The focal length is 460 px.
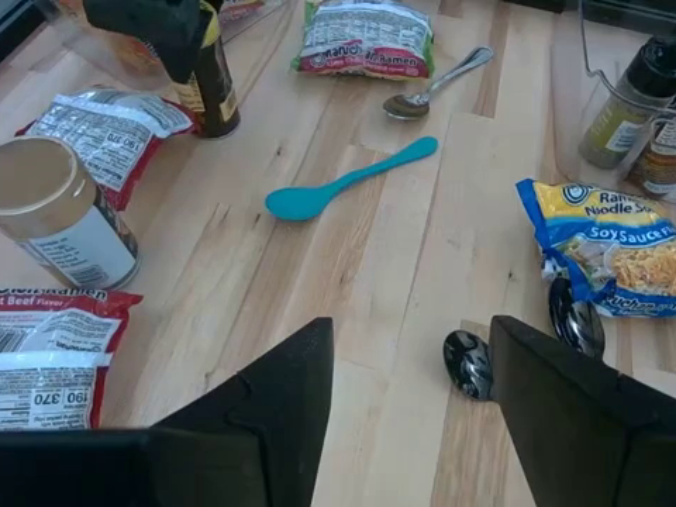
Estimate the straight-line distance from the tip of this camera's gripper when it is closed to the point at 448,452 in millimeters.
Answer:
227

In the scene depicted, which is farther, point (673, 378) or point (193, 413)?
point (673, 378)

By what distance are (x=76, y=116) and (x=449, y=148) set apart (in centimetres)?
32.0

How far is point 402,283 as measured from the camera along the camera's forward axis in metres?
0.361

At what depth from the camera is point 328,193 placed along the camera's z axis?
1.309ft

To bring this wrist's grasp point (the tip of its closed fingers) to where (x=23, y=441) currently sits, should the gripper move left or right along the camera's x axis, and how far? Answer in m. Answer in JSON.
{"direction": "left", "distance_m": 0.044}

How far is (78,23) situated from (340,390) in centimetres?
41.1

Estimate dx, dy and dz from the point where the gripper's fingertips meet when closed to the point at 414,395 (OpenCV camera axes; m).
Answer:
(0.035, 0.080, 0.209)

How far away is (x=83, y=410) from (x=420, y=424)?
0.691ft

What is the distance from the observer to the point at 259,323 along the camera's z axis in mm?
344

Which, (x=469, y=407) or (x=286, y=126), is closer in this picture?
(x=469, y=407)

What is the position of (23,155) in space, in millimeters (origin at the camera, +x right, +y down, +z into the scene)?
(-182, -57, 280)

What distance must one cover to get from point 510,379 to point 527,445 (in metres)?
0.013

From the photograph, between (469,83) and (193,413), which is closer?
(193,413)

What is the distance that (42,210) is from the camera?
26.5 cm

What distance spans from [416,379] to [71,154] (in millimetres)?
262

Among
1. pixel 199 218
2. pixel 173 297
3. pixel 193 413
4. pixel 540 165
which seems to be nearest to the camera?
pixel 193 413

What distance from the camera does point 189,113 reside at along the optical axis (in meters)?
0.399

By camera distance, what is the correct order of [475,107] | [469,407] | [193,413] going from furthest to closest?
[475,107]
[469,407]
[193,413]

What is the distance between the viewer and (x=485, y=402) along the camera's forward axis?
1.030ft

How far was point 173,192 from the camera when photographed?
1.326 ft

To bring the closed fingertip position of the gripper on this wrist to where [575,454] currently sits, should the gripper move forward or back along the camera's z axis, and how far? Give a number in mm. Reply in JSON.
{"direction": "back", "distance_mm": 40}

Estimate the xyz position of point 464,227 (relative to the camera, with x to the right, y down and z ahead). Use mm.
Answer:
(110, -23, 388)

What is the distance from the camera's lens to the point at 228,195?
0.403 metres

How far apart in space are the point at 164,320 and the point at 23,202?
0.398 feet

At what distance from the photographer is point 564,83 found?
486 mm

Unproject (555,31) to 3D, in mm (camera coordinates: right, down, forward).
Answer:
(266, -271, 535)
